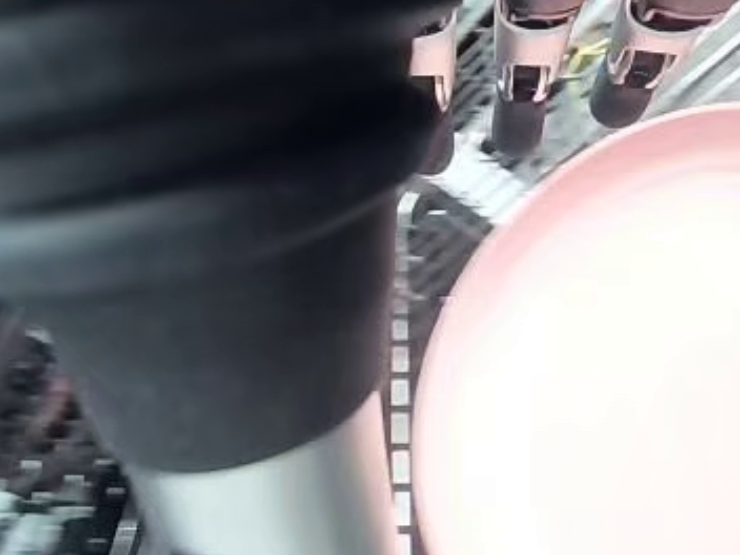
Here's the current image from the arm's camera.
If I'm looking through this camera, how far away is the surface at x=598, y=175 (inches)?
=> 9.3 inches
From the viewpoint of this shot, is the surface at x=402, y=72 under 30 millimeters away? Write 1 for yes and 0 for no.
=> 0
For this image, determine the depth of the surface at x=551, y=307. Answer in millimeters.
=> 248 millimeters
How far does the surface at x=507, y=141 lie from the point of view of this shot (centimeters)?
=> 20.5 centimeters
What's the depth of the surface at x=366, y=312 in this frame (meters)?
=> 0.073 meters
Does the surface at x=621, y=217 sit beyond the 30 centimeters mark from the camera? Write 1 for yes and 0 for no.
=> 0
